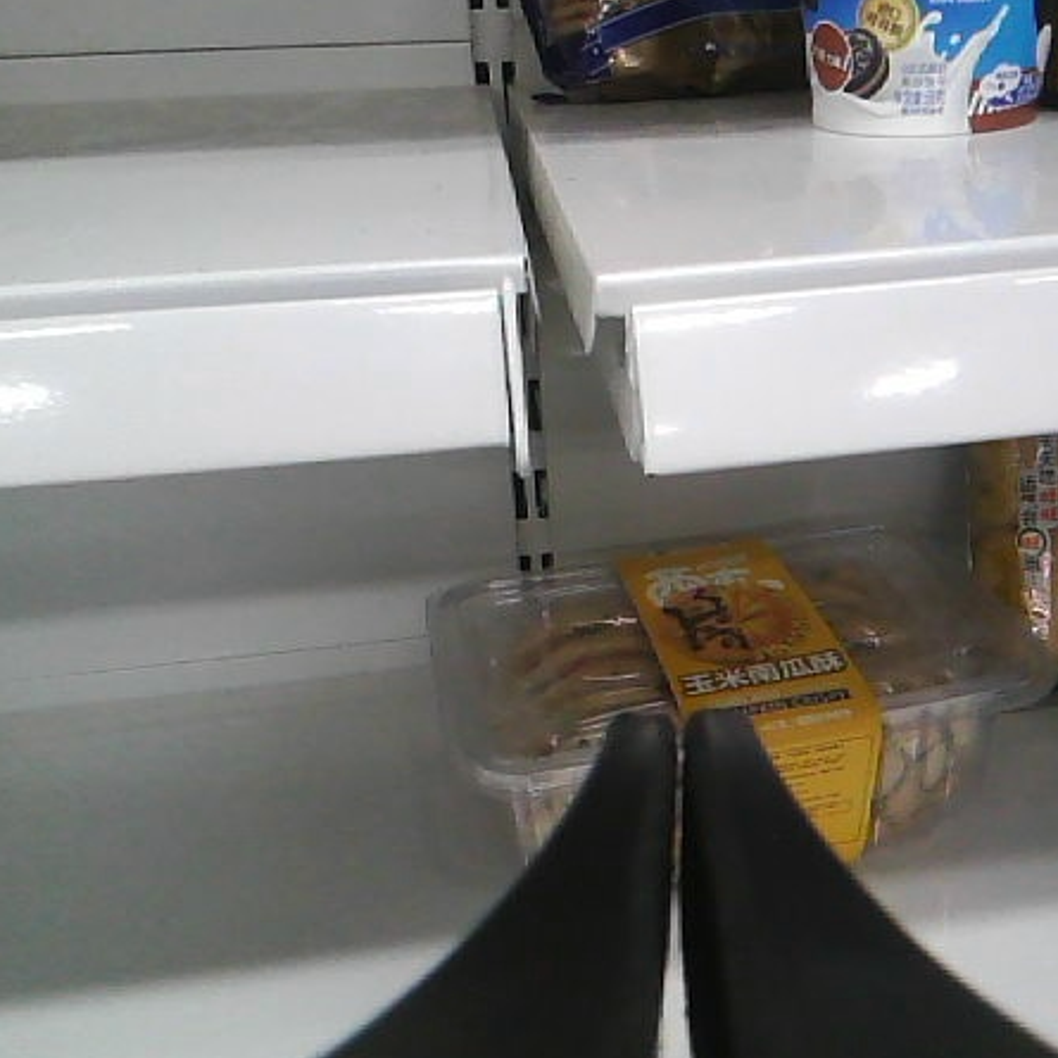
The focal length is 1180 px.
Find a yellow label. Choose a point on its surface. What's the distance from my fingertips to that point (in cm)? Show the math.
Where the fingertips would meet: pixel (677, 799), depth ≈ 12.0 cm
Yellow label: pixel (742, 643), depth ≈ 47.2 cm
Forward = object depth − fingertip depth = 47.2 − 12.0 = 35.2 cm
Right of the fingertips ≈ 2.6 cm
Down from the fingertips ≈ 2.5 cm
Distance = √(forward² + right² + down²) = √(35.2² + 2.6² + 2.5²) = 35.4 cm
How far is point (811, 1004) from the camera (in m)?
0.069
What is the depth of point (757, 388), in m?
0.198
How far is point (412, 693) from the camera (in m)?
0.614
